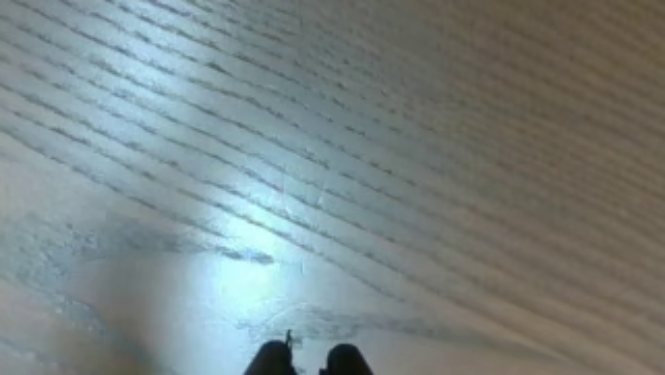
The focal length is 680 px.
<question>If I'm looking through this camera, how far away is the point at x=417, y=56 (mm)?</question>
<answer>188</answer>
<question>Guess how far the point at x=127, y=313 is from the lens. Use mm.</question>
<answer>234</answer>
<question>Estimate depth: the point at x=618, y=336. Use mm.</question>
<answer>244</answer>
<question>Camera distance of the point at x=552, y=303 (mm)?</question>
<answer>235</answer>
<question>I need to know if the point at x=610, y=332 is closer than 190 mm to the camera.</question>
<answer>No.</answer>
